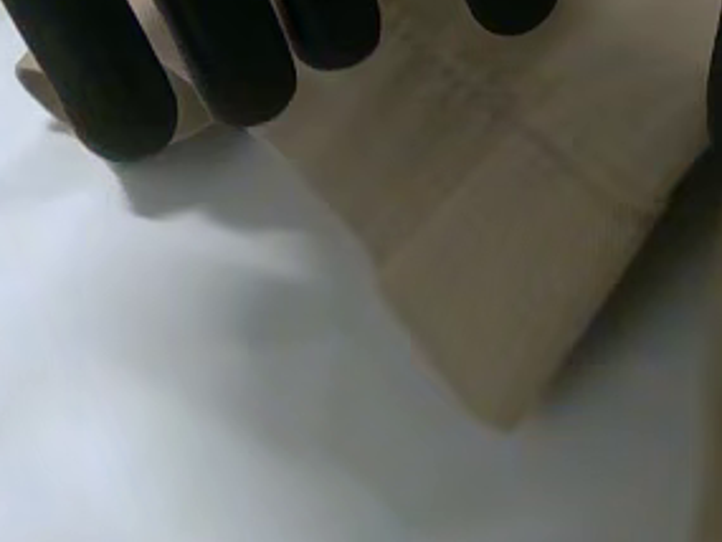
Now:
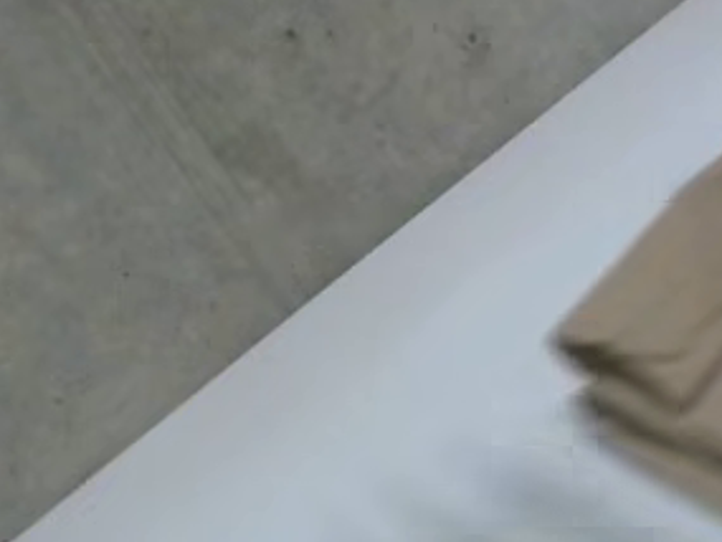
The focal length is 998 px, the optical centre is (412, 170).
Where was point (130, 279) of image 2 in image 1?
out of view
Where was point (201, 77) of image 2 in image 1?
out of view
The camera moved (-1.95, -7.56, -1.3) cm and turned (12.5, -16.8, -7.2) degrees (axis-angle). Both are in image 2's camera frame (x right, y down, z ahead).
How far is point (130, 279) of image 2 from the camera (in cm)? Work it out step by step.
In image 1: out of view, so can't triangulate
Depth by eye ≈ 62.5 cm
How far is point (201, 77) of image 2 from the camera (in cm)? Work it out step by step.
In image 1: out of view, so can't triangulate
Depth by eye ≈ 64.4 cm
